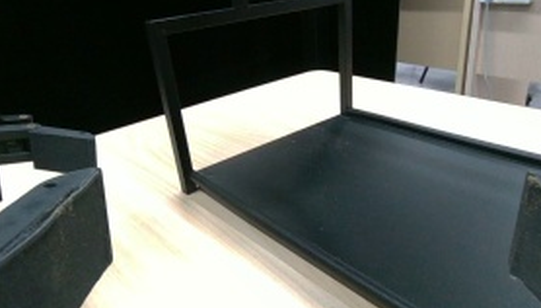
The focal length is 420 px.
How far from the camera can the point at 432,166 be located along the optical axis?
32.0 cm

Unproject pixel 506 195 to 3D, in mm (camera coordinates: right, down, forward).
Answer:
(153, 27, 274)

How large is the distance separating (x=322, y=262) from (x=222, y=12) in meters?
0.185

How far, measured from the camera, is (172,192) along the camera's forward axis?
1.120 ft

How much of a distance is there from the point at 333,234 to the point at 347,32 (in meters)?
0.213

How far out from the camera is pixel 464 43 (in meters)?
1.590

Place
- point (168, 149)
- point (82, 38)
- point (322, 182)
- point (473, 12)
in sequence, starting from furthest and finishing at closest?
1. point (473, 12)
2. point (82, 38)
3. point (168, 149)
4. point (322, 182)

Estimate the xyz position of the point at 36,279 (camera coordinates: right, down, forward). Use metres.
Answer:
(-0.038, 0.021, 0.069)

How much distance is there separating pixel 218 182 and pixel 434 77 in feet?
9.265

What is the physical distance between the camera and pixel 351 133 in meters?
0.388

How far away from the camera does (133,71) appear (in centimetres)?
128.2

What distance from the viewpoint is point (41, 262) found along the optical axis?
2.76 inches

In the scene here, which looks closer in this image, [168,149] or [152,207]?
[152,207]

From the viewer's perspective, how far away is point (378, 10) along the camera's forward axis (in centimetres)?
168.8

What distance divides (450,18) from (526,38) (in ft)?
0.917

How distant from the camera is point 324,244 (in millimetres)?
246

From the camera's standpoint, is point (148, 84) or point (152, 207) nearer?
point (152, 207)

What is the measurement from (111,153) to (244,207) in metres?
0.201

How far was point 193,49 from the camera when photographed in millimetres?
1392

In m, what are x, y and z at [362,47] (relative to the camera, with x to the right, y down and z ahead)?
(0.377, -0.433, 1.730)

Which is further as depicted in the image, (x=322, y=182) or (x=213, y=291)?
(x=322, y=182)

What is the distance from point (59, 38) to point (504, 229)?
1.175 m

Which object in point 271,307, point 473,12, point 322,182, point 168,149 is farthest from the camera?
point 473,12
